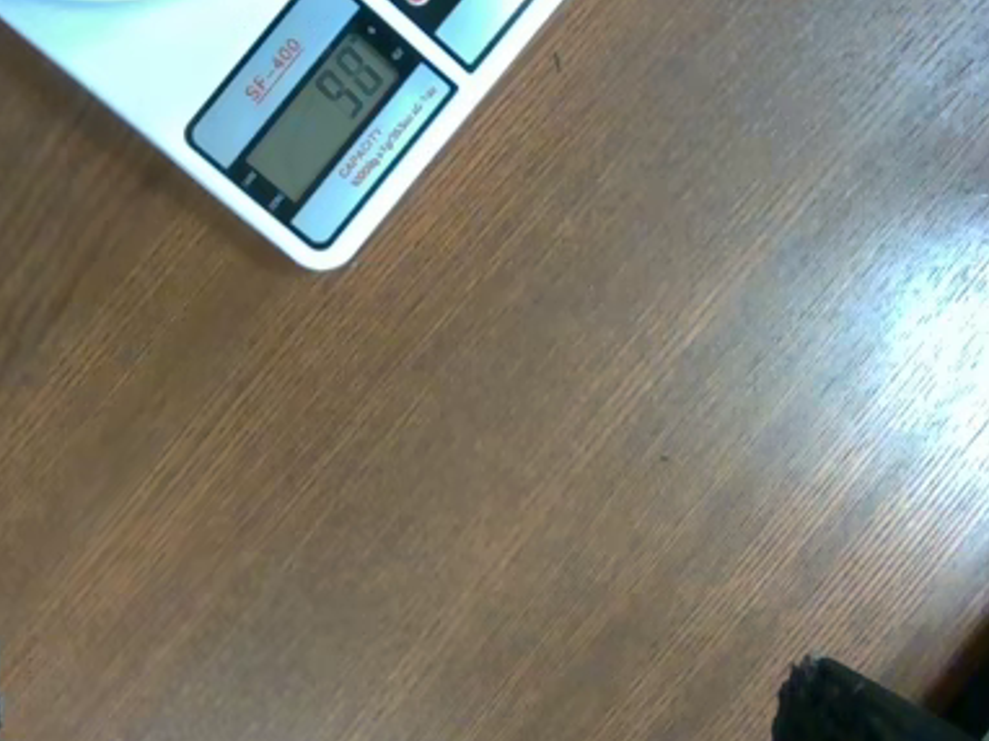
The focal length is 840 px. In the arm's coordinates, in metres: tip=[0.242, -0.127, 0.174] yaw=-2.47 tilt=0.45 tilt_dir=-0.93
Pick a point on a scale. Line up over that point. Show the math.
Scale: pixel (299, 50)
Going straight down, the gripper lands at: (388, 495)
Offset right in the picture ≈ -0.028 m
Offset up in the picture ≈ 0.138 m
Picture right, in the arm's axes = (cos(yaw), sin(yaw)) = (cos(-2.47), sin(-2.47)) = (-0.783, -0.622)
Picture up, in the arm's axes = (-sin(yaw), cos(yaw)) = (0.622, -0.783)
Move = offset right * picture right + offset up * picture up = -0.028 * (-0.783, -0.622) + 0.138 * (0.622, -0.783) = (0.108, -0.091) m
New position = tip + move = (0.242, -0.127) + (0.108, -0.091) = (0.350, -0.218) m
Distance to move = sqrt(0.108^2 + (-0.091)^2) = 0.141 m
Lined up to begin with (within 0.02 m)? 0.141 >= 0.02, so no
